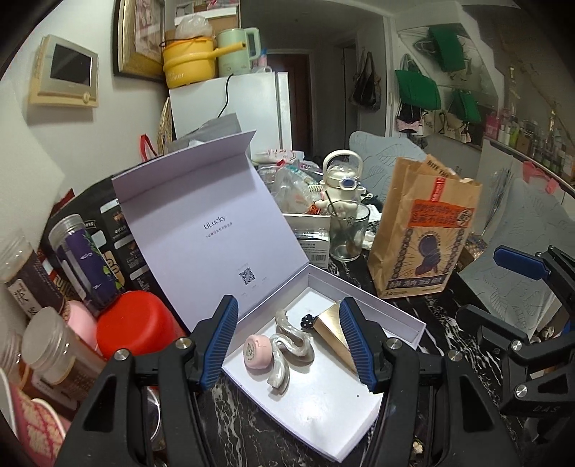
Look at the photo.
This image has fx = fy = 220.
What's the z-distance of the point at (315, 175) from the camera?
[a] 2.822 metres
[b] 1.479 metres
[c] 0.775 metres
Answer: [c]
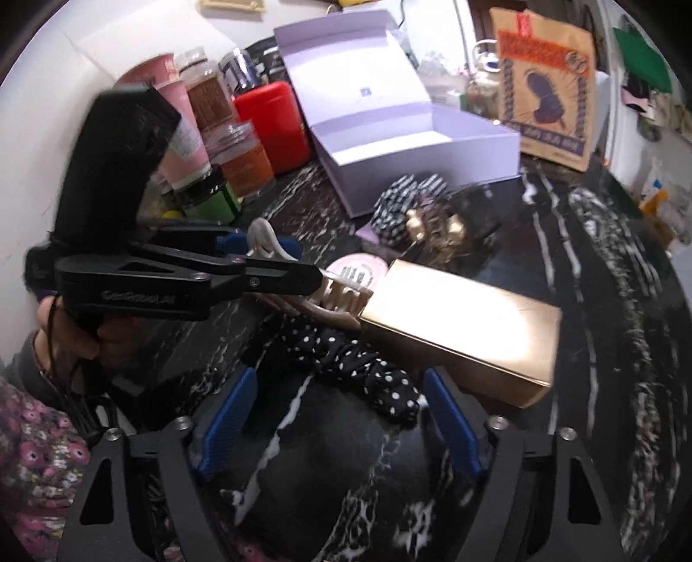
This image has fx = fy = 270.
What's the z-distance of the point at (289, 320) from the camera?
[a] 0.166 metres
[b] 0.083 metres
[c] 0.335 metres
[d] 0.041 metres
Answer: [a]
